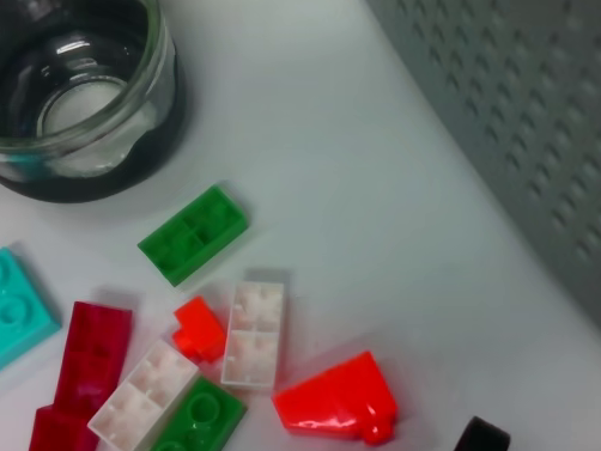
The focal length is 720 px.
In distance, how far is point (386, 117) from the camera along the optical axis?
252 mm

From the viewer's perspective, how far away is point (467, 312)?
222 millimetres

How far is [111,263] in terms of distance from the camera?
240 millimetres

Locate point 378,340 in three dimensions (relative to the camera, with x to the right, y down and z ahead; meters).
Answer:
(0.024, 0.035, 0.221)

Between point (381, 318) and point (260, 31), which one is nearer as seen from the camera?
point (381, 318)

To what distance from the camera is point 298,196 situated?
243 millimetres

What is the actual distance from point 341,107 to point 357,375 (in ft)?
0.323

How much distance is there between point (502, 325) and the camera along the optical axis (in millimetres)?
219

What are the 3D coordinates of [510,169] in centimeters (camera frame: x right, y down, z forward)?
(6.1, -1.6, 21.0)

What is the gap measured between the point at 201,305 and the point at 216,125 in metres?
0.071

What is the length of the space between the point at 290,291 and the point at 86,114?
99 mm

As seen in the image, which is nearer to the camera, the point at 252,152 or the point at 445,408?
the point at 445,408

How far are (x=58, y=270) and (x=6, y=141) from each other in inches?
1.89

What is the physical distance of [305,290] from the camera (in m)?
0.229

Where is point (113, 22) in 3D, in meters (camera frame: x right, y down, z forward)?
(-0.063, -0.069, 0.251)

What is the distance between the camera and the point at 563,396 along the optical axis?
0.209 meters

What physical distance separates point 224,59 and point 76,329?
0.111 m

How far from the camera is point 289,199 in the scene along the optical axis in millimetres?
243

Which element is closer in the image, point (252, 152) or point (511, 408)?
point (511, 408)

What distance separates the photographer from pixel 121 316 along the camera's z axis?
222mm

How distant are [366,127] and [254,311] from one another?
7.7 centimetres
